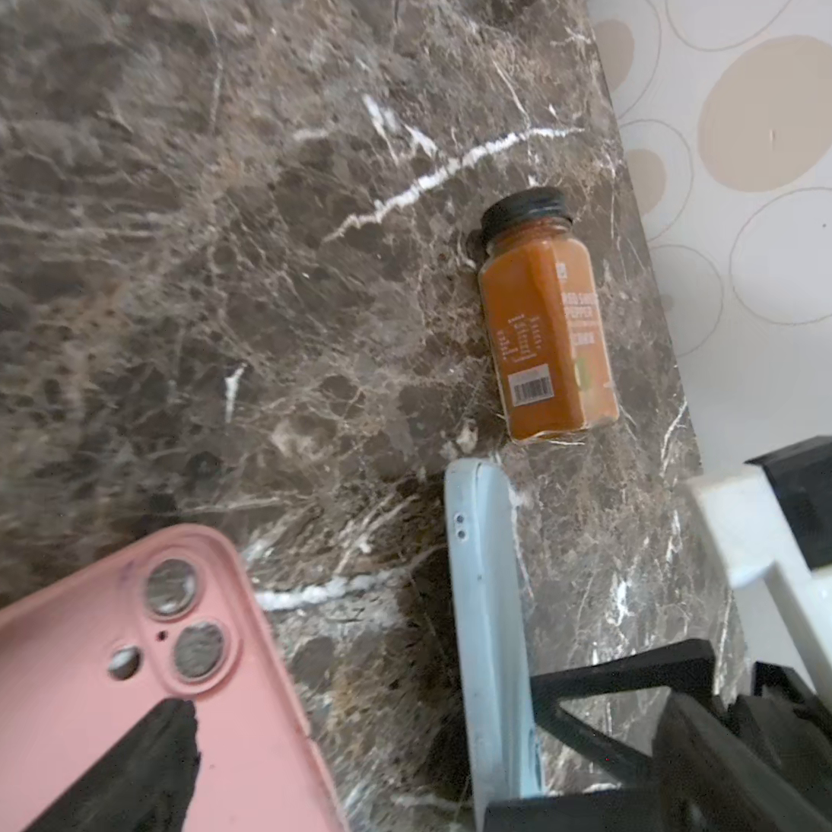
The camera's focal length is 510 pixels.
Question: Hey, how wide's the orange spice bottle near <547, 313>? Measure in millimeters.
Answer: 54

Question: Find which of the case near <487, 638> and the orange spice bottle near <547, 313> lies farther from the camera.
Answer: orange spice bottle

